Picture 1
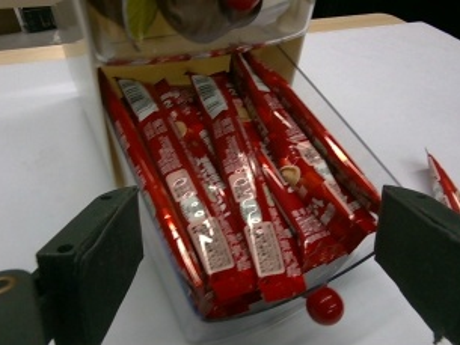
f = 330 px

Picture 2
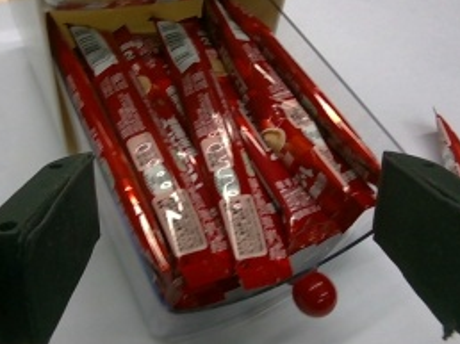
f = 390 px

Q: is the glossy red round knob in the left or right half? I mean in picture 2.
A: right
